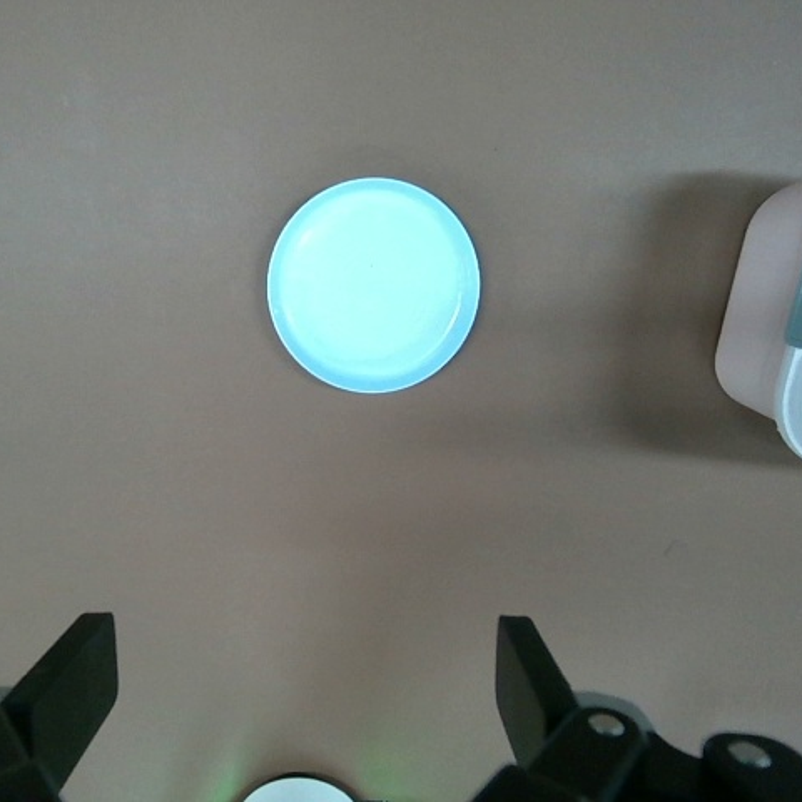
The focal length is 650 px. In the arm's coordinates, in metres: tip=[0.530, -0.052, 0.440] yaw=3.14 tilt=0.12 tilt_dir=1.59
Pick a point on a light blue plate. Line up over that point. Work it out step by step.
Light blue plate: pixel (371, 276)
Going straight down, the gripper lands at: (333, 381)
Gap right in the image ≈ 0.037 m
Gap up in the image ≈ 0.092 m
Image right, in the arm's axes = (cos(yaw), sin(yaw)) = (cos(3.14), sin(3.14)) = (-1.000, 0.002)
Image up, in the arm's axes = (-sin(yaw), cos(yaw)) = (-0.002, -1.000)
Move = gap right × image right + gap up × image up = 0.037 × (-1.000, 0.002) + 0.092 × (-0.002, -1.000) = (-0.037, -0.092) m
New position = tip + move = (0.530, -0.052) + (-0.037, -0.092) = (0.493, -0.144) m
Length of the move = √((-0.037)² + (-0.092)²) = 0.099 m
Lined up before moving (within 0.02 m)? 0.099 ≥ 0.02, so no
